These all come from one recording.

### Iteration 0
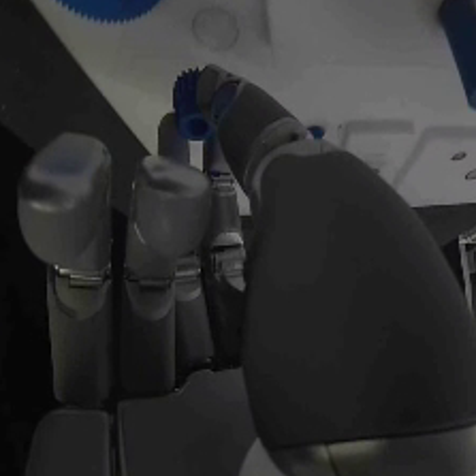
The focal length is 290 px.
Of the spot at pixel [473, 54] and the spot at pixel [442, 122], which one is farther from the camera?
The spot at pixel [442, 122]

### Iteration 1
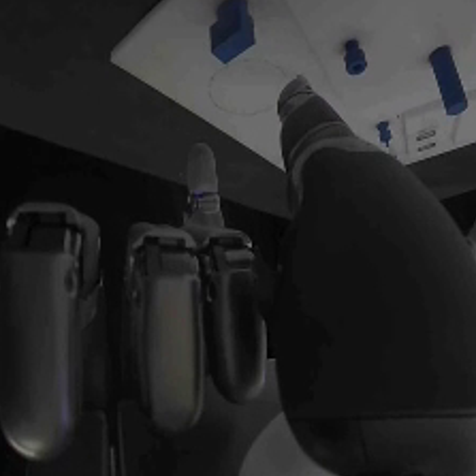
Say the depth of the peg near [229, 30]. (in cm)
13.1 centimetres
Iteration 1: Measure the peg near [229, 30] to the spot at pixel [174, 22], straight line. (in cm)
4.2 centimetres

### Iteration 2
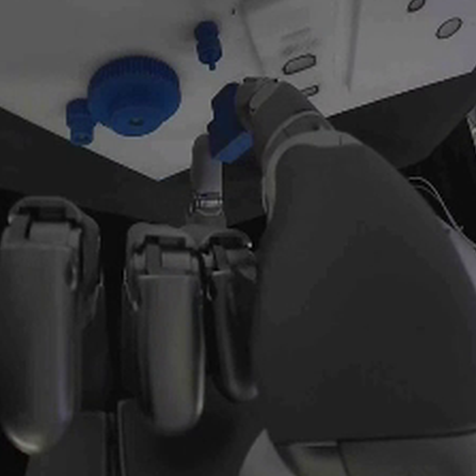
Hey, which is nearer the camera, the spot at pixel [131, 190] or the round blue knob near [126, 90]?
The round blue knob near [126, 90]
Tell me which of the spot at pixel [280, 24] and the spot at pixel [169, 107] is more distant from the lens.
The spot at pixel [169, 107]
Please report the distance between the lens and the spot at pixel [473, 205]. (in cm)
114.8 centimetres
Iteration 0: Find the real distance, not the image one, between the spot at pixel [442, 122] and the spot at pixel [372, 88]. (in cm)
7.3 centimetres
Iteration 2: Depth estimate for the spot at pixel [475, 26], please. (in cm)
15.3 centimetres
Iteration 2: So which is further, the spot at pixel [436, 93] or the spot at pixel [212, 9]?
The spot at pixel [436, 93]
